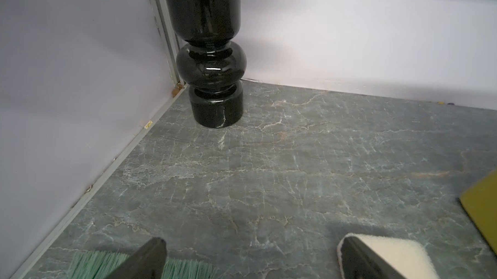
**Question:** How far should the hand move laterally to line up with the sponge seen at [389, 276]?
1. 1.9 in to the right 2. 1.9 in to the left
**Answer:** 1. 1.9 in to the right

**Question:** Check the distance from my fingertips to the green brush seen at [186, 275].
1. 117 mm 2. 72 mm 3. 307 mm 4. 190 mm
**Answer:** 1. 117 mm

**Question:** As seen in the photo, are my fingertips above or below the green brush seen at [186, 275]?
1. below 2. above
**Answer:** 2. above

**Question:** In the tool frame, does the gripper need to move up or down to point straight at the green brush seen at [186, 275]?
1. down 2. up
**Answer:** 1. down

